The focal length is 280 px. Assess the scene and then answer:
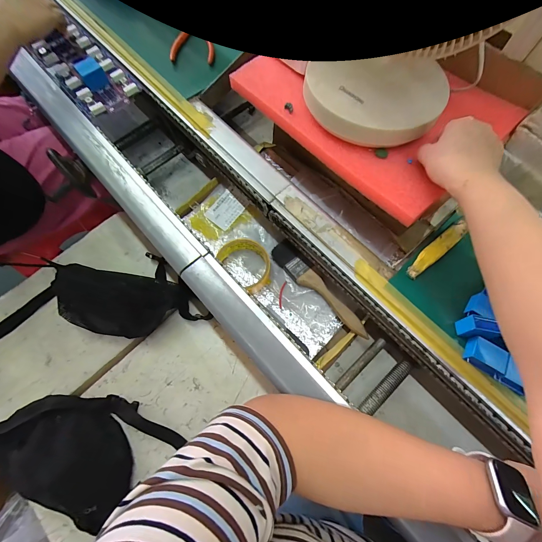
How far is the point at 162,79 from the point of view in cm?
48.5

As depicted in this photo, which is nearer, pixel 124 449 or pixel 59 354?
pixel 124 449

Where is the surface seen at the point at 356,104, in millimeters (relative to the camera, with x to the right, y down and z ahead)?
(110, -214, 359)

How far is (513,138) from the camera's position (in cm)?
40.0

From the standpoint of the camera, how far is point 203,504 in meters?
0.17

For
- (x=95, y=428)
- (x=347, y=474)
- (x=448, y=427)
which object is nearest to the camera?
(x=347, y=474)

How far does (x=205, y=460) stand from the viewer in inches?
7.79

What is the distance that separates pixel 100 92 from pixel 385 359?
0.66 metres

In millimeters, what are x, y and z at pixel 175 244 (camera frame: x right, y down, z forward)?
(-131, -36, 377)

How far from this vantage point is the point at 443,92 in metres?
0.37

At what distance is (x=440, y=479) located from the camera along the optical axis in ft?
0.75

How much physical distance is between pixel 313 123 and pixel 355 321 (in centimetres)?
29.1

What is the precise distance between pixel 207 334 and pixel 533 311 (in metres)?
0.49

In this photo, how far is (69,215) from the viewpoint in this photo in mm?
715

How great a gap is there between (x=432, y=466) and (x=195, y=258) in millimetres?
335

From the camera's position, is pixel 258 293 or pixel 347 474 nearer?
pixel 347 474

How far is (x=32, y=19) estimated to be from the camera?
43.6 centimetres

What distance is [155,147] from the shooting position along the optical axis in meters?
0.59

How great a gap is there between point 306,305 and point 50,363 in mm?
521

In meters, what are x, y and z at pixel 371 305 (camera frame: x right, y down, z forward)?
(0.131, 0.045, 0.354)

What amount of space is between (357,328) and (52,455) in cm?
51.8

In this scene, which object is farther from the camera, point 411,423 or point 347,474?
point 411,423

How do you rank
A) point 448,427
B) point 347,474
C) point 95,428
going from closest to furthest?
point 347,474 → point 448,427 → point 95,428
